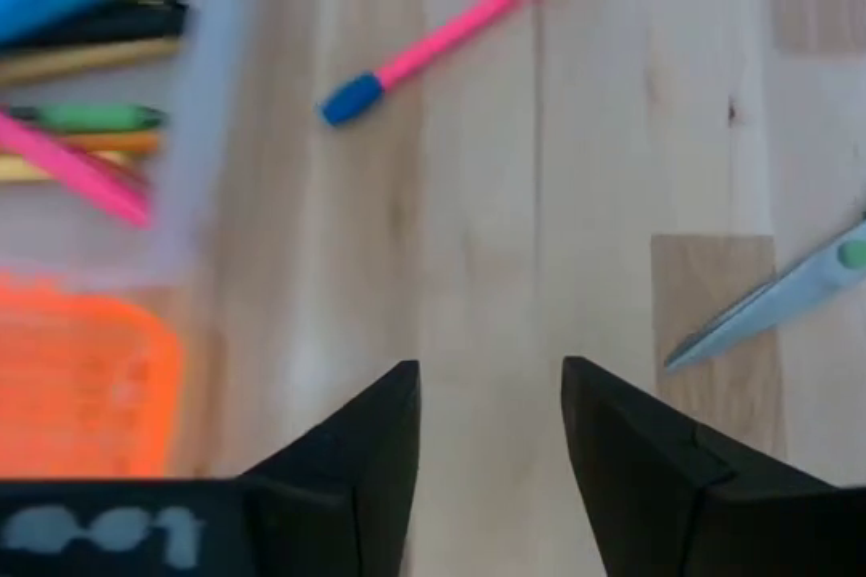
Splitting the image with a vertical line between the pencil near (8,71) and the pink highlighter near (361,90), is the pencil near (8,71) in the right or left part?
left
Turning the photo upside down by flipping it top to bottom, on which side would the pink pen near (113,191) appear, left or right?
left
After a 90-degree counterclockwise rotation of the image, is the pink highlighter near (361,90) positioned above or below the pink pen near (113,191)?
above
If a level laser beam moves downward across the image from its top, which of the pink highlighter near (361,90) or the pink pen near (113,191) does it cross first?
the pink highlighter
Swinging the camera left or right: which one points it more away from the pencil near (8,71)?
right
